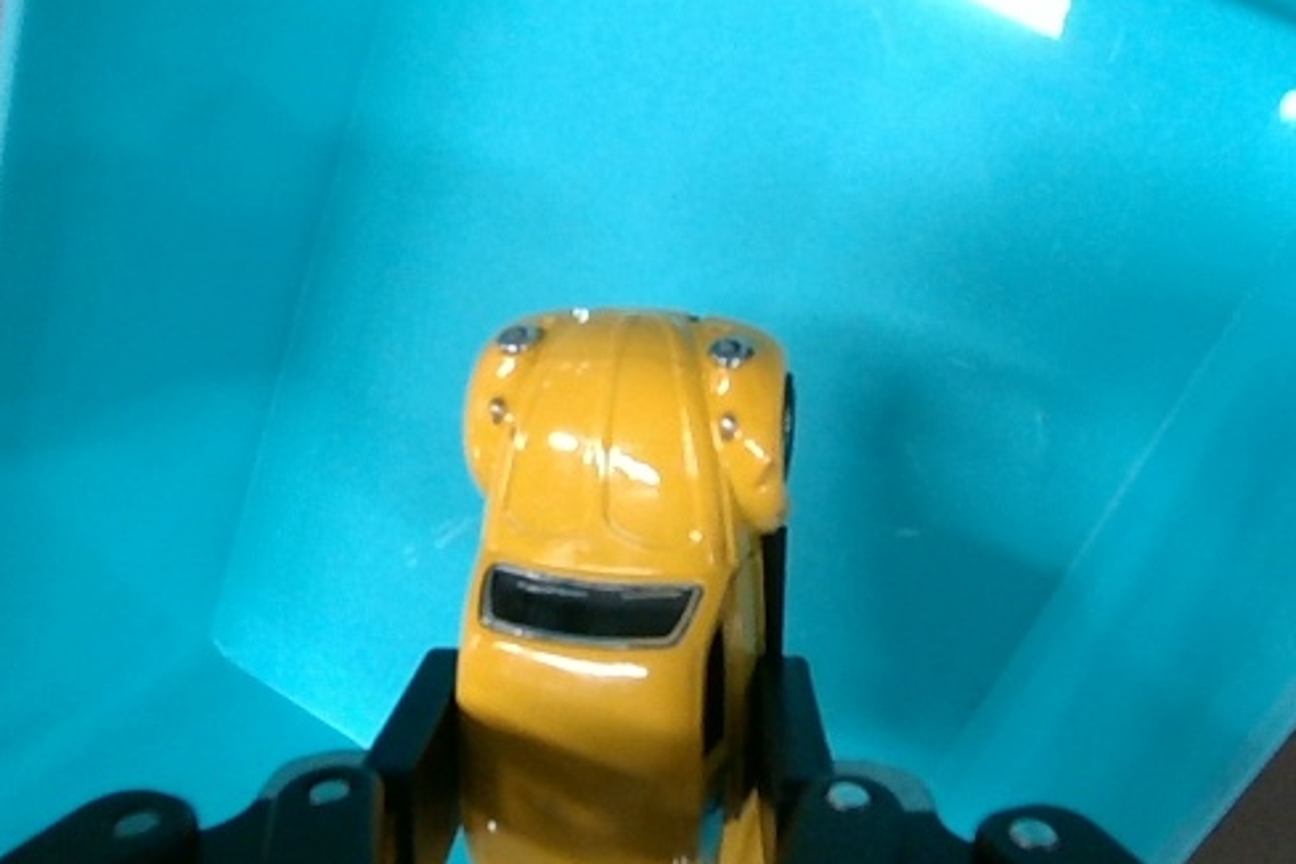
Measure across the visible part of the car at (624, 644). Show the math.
True span ≈ 4.5 cm
Edge pixels: (463, 640), (765, 649)
Apparent span = √((765 - 463)² + (649 - 640)²) = 302 px
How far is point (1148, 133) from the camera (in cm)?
22.2
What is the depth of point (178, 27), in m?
0.215
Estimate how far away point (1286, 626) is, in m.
0.160
